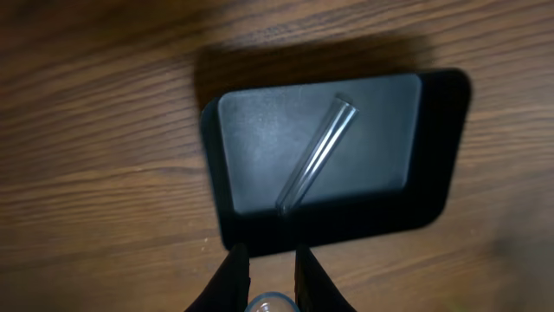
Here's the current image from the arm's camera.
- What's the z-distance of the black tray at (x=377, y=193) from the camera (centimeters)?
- Roughly 25.7 cm.
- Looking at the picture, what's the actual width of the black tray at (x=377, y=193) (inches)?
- Roughly 4.9 in.
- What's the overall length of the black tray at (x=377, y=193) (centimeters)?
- Roughly 18.1 cm.
